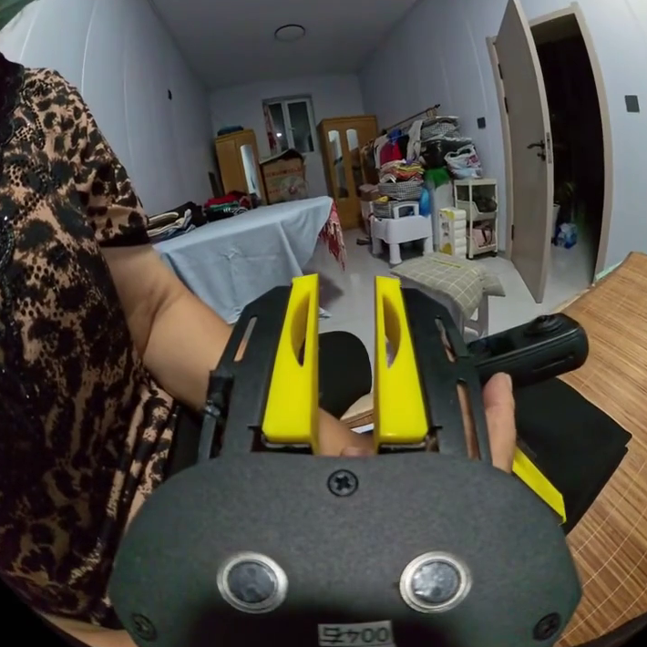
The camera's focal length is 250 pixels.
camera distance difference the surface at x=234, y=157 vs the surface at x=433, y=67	1.45 meters
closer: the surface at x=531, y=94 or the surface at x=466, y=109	The surface at x=531, y=94
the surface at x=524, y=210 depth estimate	1.85 meters
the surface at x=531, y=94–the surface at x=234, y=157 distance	4.22 meters
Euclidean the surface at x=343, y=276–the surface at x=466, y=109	2.68 meters
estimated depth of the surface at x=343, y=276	3.05 meters
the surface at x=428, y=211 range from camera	2.65 meters
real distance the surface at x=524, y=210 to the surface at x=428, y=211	1.12 meters
